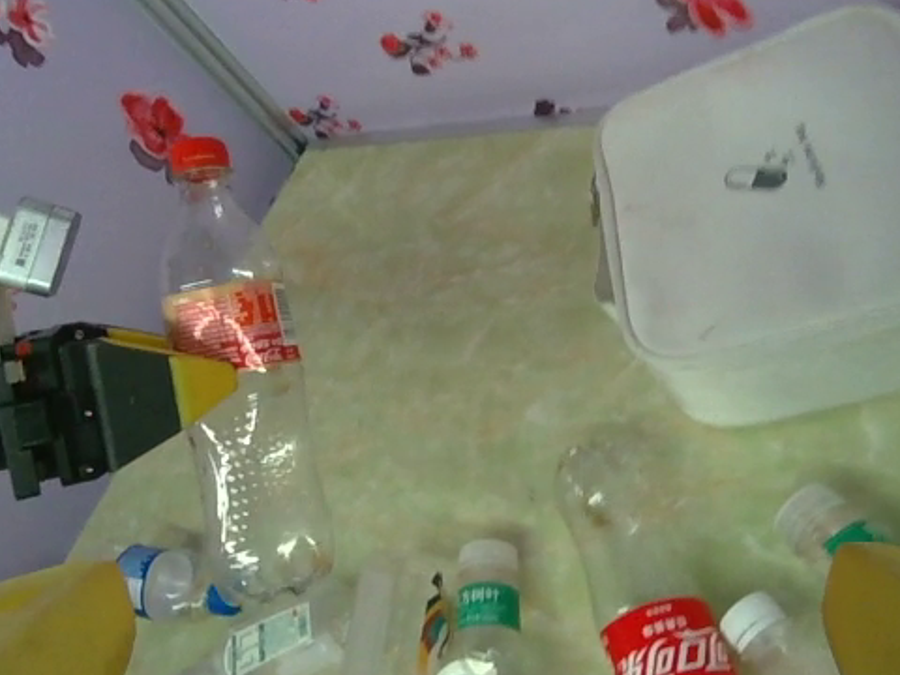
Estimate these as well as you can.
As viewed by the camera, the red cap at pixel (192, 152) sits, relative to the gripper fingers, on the left.
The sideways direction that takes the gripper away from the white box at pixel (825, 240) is left.
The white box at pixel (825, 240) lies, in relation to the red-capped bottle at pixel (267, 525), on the right side of it in the image.
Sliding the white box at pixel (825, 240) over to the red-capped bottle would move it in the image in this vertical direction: down.
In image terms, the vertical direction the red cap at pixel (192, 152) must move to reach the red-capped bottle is down.
